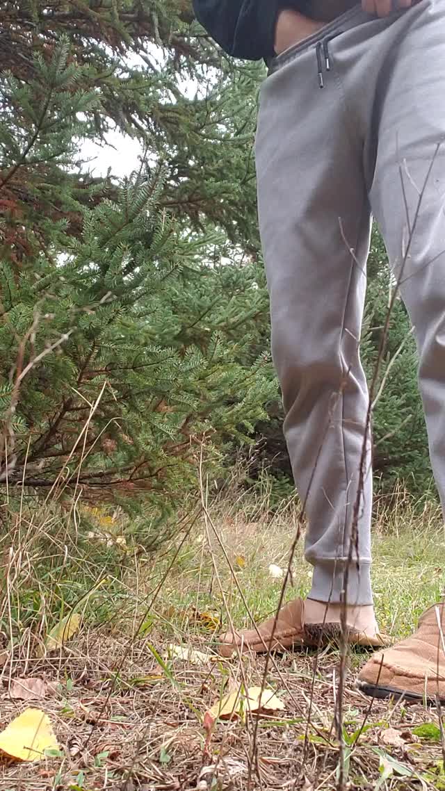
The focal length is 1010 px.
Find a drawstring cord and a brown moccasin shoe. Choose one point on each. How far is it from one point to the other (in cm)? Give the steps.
Drawstring cord: pixel (325, 56), depth ≈ 159.8 cm
Brown moccasin shoe: pixel (291, 634), depth ≈ 166.7 cm
Gap in the image plane ≈ 93.2 cm
Depth gap = 166.7 - 159.8 = 6.9 cm
Total distance = √(gap in the image plane² + depth gap²) = √(93.2² + 6.9²) = 93.5 cm
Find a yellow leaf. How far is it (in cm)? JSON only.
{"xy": [246, 703], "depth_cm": 128.2}
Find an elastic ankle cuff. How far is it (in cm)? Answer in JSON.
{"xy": [336, 584], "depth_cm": 169.2}
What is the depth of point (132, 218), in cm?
178.8
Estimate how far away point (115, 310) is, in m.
1.764
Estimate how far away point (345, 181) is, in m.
1.632
